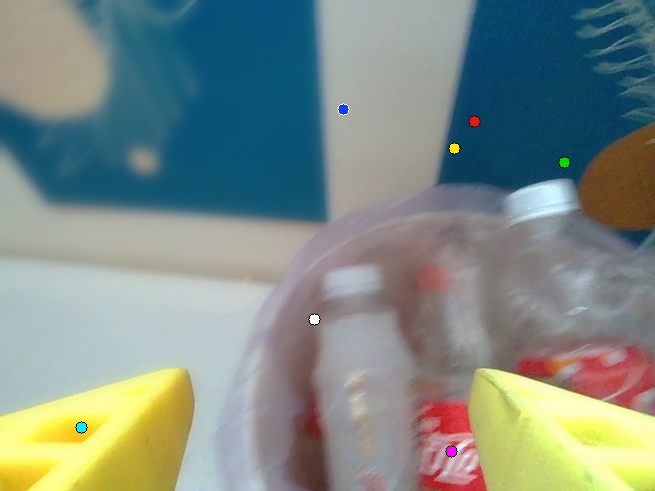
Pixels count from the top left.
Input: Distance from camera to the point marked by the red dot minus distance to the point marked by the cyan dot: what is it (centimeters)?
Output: 31.2 cm.
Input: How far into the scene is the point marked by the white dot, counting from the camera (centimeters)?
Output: 27.6 cm.
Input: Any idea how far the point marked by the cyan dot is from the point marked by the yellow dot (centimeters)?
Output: 40.5 cm.
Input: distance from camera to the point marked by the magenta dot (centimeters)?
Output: 20.6 cm.
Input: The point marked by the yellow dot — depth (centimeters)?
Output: 41.2 cm.
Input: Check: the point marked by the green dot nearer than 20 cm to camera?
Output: No.
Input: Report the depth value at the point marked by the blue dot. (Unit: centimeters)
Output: 39.6 cm.
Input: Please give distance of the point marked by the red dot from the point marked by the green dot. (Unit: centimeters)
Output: 10.7 cm.
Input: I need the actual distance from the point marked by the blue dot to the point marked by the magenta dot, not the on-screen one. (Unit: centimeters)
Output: 31.0 cm.
